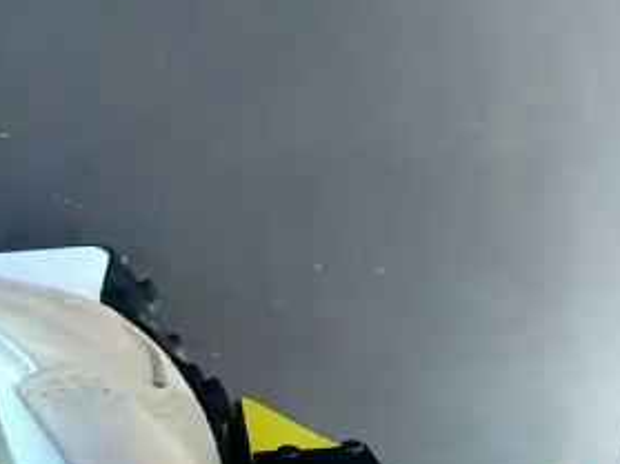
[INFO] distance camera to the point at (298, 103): 0.196 meters
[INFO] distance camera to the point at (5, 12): 0.132 meters
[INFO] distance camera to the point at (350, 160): 0.212 meters
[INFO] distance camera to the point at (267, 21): 0.186 meters
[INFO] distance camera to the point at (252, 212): 0.190 meters
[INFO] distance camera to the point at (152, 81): 0.164 meters
